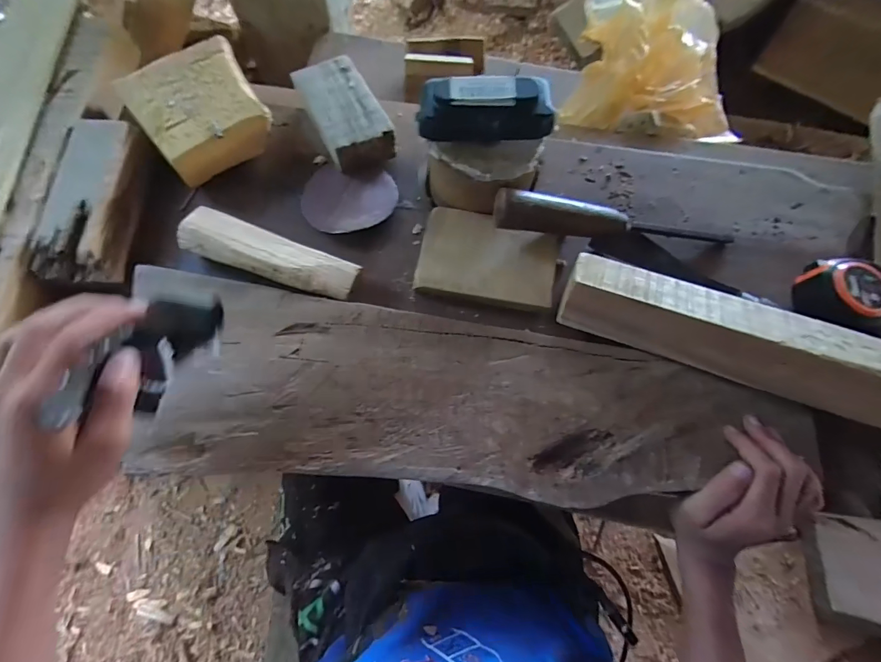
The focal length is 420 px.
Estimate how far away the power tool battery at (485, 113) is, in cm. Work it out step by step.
Opposite edges: (417, 112), (555, 112)
Physical span ≈ 11.0 cm
Span in pixels = 555 − 417 = 138 px
Depth = focal length × physical span / span in pixels = 420 × 11.0 / 138 = 33.5 cm
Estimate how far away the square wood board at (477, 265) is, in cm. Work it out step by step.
Opposite edges: (420, 247), (555, 273)
Physical span ≈ 12.5 cm
Span in pixels = √((555 − 420)² + (273 − 247)²) = 137 px
Depth = focal length × physical span / span in pixels = 420 × 12.5 / 137 = 38.3 cm
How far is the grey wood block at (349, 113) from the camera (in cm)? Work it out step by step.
Opposite edges: (319, 62), (374, 168)
Physical span ≈ 12.1 cm
Span in pixels = √((374 − 319)² + (168 − 62)²) = 119 px
Depth = focal length × physical span / span in pixels = 420 × 12.1 / 119 = 42.7 cm
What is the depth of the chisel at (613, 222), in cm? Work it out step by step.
Opposite edges: (493, 212), (734, 239)
Physical span ≈ 22.3 cm
Span in pixels = √((734 − 493)² + (239 − 212)²) = 243 px
Depth = focal length × physical span / span in pixels = 420 × 22.3 / 243 = 38.5 cm
